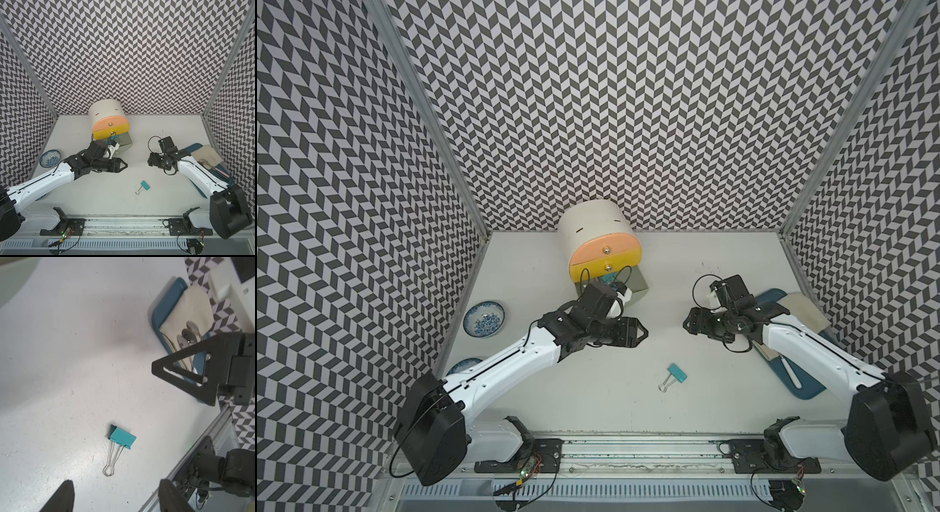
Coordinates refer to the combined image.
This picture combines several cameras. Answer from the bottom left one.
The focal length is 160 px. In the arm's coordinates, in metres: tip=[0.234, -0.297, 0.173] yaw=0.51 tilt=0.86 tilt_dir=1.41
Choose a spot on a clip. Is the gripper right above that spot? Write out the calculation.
Clip: pixel (122, 438)
Spot straight below the gripper: (44, 449)
Error right in the image ≈ 0.132 m
Error up in the image ≈ 0.008 m
Image right, in the arm's axes = (cos(yaw), sin(yaw)) = (cos(0.51), sin(0.51)) = (0.873, 0.488)
Image up, in the arm's axes = (-sin(yaw), cos(yaw)) = (-0.488, 0.873)
Move = error right * image right + error up * image up = 0.132 * (0.873, 0.488) + 0.008 * (-0.488, 0.873) = (0.111, 0.071) m
Goal = tip + move = (0.234, -0.297) + (0.111, 0.071) = (0.345, -0.226) m
Distance to move = sqrt(0.111^2 + 0.071^2) = 0.132 m
Lined up (within 0.02 m)? 0.132 >= 0.02, so no
